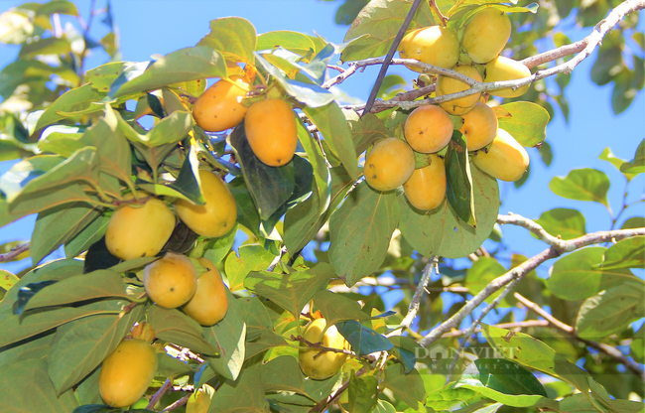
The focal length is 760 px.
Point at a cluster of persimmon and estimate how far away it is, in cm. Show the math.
Pixel: (468, 108)
Edges: (413, 204), (498, 9)
Apparent size = √((498 − 413)² + (204 − 9)²) = 213 px
True size ≈ 21.1 cm
Distance from the camera = focal length × true size / apparent size = 760 × 21.1 / 213 = 75.3 cm
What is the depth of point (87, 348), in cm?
66.3
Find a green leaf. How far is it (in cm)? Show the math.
Pixel: (174, 70)
Edges: (110, 89), (222, 57)
Apparent size = √((222 − 110)² + (89 − 57)²) = 116 px
True size ≈ 9.4 cm
Distance from the camera = focal length × true size / apparent size = 760 × 9.4 / 116 = 61.6 cm
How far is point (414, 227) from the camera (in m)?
0.88
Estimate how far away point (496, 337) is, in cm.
87.2
